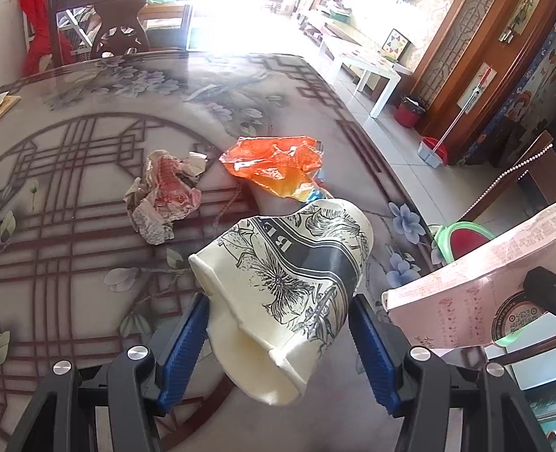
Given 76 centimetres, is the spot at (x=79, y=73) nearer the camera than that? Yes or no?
yes
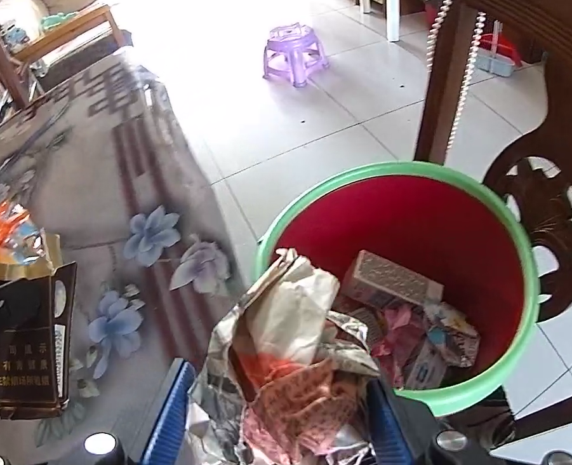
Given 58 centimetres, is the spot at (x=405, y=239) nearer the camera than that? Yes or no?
yes
